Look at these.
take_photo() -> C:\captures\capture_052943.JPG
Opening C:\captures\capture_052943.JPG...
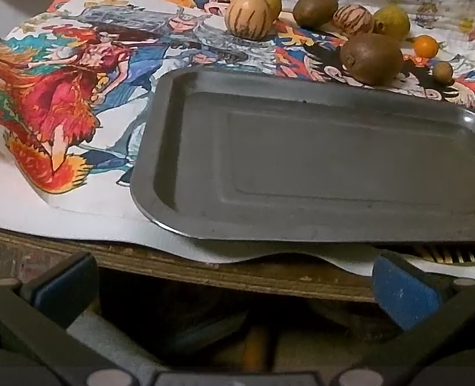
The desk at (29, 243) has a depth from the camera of 20 centimetres.
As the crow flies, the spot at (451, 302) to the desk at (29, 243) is 19 centimetres.
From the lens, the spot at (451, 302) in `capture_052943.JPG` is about 8 centimetres away.
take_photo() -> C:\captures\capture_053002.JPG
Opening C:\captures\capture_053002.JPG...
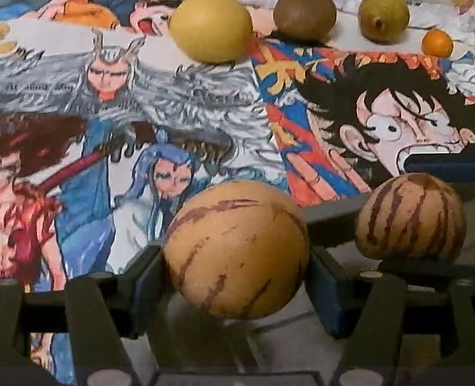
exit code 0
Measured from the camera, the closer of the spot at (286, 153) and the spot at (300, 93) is the spot at (286, 153).
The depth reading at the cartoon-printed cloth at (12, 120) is 23 centimetres.
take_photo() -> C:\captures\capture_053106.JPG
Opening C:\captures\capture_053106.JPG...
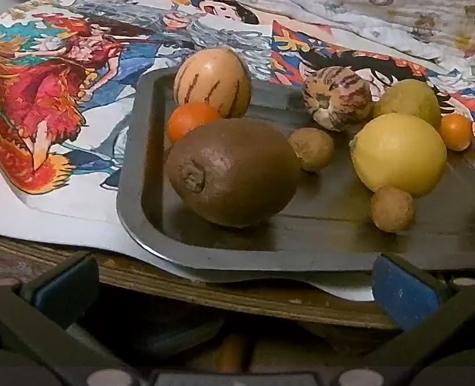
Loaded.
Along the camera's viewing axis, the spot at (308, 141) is 26 centimetres out.
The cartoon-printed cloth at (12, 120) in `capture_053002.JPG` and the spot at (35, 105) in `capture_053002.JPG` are 2 centimetres apart.
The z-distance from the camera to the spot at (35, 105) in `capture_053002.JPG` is 25 centimetres.
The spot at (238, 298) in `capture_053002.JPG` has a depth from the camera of 13 centimetres.
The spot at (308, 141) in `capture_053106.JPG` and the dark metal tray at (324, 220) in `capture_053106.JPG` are 5 centimetres apart.
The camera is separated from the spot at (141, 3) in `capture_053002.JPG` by 35 centimetres.
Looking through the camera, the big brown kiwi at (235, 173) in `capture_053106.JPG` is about 18 centimetres away.
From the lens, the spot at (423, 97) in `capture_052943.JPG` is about 37 centimetres away.
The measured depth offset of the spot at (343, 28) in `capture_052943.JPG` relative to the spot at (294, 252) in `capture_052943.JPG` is 29 centimetres.
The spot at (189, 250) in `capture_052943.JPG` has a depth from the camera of 20 centimetres.
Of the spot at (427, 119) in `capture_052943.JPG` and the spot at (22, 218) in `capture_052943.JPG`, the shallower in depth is the spot at (22, 218) in `capture_052943.JPG`.
